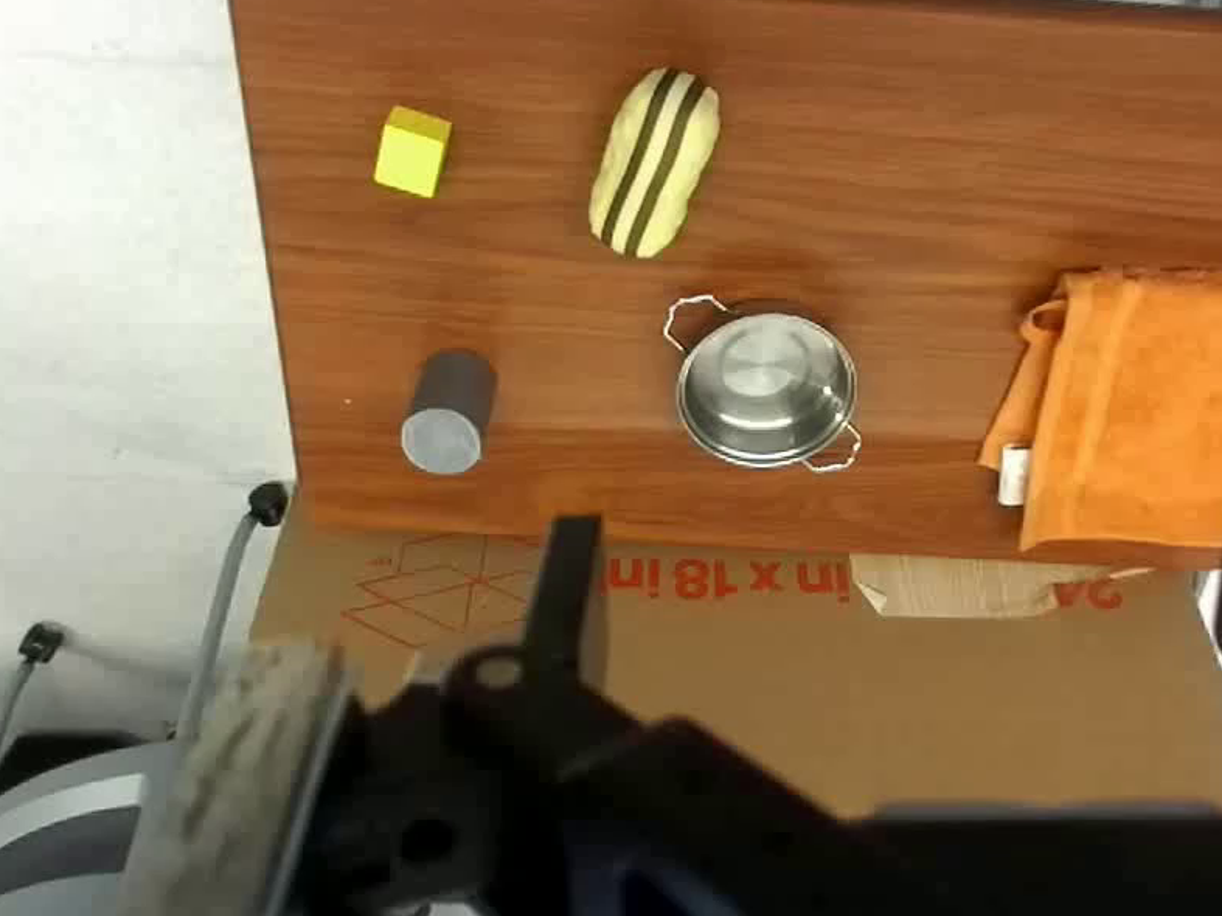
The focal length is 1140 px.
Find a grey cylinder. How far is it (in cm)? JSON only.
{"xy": [451, 412], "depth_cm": 61.8}
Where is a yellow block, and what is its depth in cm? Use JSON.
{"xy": [412, 152], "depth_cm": 55.3}
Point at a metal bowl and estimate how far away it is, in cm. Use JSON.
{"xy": [767, 390], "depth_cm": 65.7}
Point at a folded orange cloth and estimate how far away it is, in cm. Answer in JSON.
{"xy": [1193, 405], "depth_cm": 61.5}
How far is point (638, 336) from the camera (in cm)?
64.2
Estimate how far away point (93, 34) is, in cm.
126.8
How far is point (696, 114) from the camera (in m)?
0.51
